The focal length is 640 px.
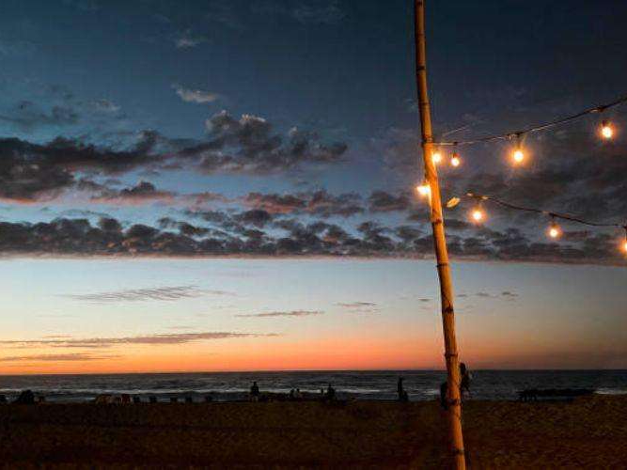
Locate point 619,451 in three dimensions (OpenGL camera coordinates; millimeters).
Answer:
(8041, -5705, -16984)

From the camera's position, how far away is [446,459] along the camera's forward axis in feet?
53.1

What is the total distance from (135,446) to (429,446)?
28.5 feet

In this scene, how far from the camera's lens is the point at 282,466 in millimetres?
15955

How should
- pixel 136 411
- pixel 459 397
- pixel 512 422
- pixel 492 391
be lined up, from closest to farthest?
pixel 459 397 < pixel 512 422 < pixel 136 411 < pixel 492 391

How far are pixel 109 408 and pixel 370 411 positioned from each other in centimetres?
1192

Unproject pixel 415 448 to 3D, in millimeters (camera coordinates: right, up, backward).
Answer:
(2857, -6024, -18029)

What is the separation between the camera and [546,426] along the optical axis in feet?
70.9

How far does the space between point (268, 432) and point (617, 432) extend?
11080mm

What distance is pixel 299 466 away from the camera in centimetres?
1594

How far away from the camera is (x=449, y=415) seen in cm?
687

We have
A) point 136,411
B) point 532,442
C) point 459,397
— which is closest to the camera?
point 459,397

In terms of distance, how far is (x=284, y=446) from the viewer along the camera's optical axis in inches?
746

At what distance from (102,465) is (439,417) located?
1258 centimetres

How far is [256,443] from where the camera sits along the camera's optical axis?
19.4 metres

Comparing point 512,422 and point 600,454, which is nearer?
point 600,454

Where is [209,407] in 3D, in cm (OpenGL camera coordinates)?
(-467, -770, -2836)

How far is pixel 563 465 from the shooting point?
15.3 meters

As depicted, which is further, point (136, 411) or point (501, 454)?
point (136, 411)

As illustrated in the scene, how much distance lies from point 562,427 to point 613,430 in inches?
60.7

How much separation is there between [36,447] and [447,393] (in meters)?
16.2

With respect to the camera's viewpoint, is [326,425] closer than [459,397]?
No

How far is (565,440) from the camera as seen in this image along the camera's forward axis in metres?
19.0
